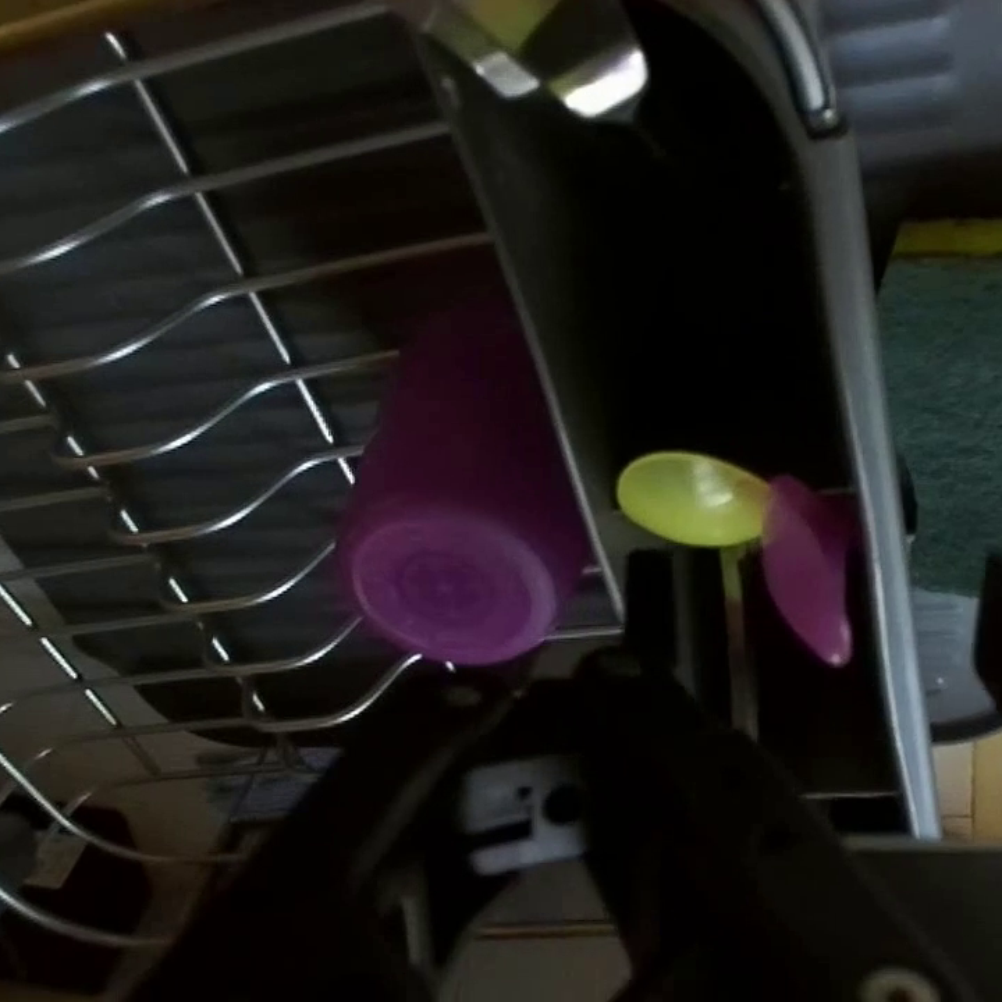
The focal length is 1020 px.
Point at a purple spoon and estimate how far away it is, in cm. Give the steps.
Location: (805, 544)
Opposite edges: (763, 569), (845, 572)
Span in pixels = sqrt((845 - 763)^2 + (572 - 569)^2) = 82 px
Physical span: about 1.5 cm
Distance = focal length * physical span / span in pixels = 1020 * 1.5 / 82 = 18.7 cm
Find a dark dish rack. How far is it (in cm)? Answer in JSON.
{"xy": [131, 227], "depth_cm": 29.4}
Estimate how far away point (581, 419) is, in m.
0.188
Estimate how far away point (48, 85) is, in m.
0.268
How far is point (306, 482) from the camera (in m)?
0.343
